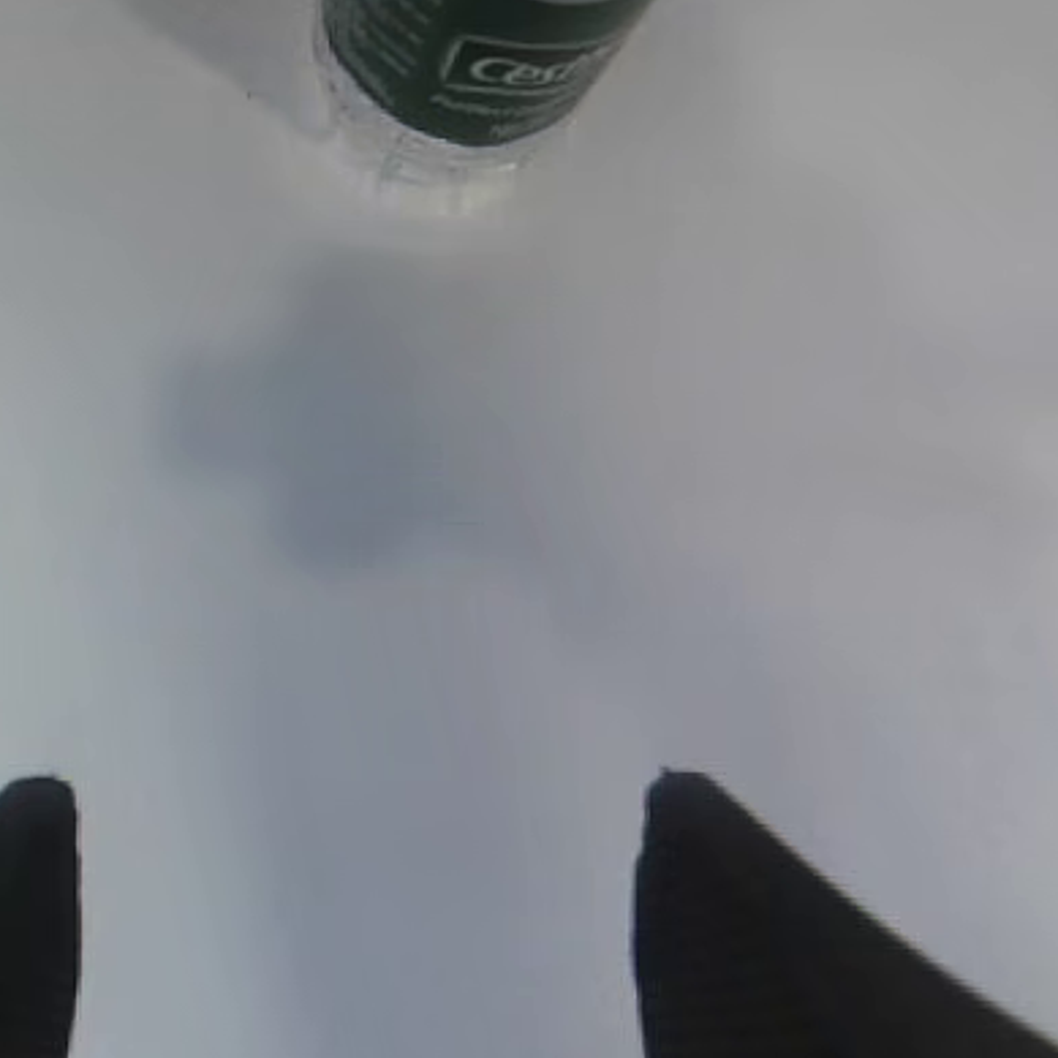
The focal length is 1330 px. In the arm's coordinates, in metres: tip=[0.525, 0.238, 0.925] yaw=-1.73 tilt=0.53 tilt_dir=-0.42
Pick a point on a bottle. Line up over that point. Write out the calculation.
Bottle: pixel (490, 31)
Spot straight below the gripper: (244, 792)
Error right in the image ≈ 0.028 m
Error up in the image ≈ 0.113 m
Image right, in the arm's axes = (cos(yaw), sin(yaw)) = (cos(-1.73), sin(-1.73)) = (-0.159, -0.987)
Image up, in the arm's axes = (-sin(yaw), cos(yaw)) = (0.987, -0.159)
Move = error right × image right + error up × image up = 0.028 × (-0.159, -0.987) + 0.113 × (0.987, -0.159) = (0.107, -0.046) m
Goal = tip + move = (0.525, 0.238) + (0.107, -0.046) = (0.632, 0.192) m
Distance to move = √(0.107² + (-0.046)²) = 0.116 m
Lined up before the move (within 0.02 m)? 0.116 ≥ 0.02, so no
